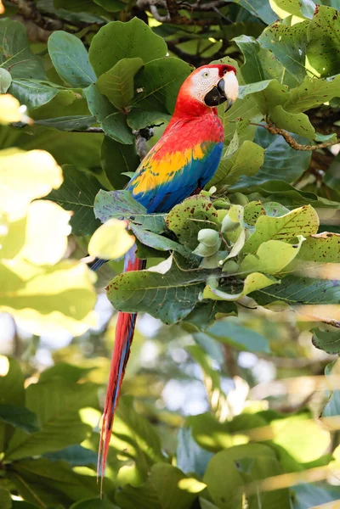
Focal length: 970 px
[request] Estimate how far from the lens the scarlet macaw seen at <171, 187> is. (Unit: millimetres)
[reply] 1980 mm.
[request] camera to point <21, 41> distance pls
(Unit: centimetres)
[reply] 208.2 cm.
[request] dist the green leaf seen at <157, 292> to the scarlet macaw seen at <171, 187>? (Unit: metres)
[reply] 0.471 m.
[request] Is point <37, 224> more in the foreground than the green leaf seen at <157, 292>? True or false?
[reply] True.
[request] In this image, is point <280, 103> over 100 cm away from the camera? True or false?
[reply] True.
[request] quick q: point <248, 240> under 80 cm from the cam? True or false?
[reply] False.
